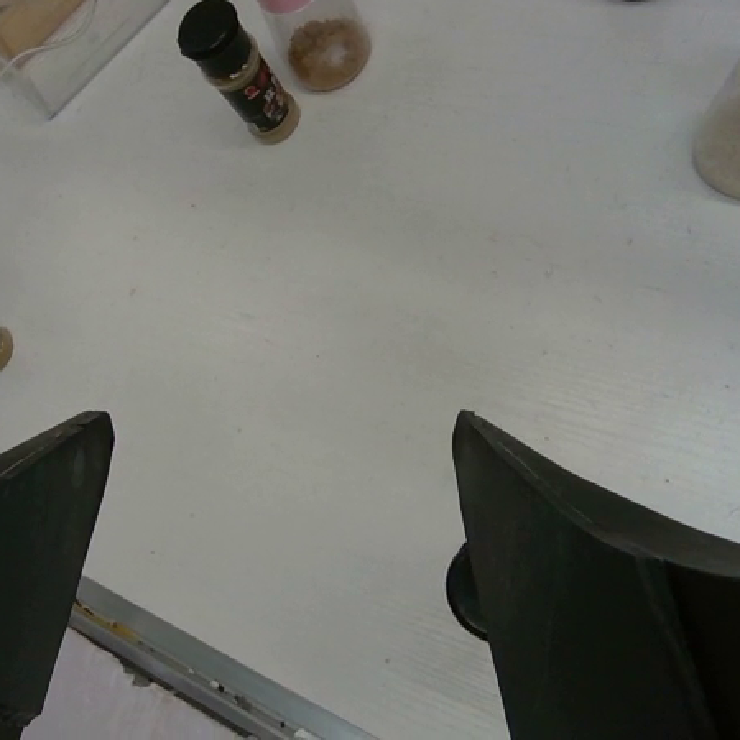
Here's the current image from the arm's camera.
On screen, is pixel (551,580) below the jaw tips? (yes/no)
yes
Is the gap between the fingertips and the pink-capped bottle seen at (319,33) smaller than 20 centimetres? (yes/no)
no
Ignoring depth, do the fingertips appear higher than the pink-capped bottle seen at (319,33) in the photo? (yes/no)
no
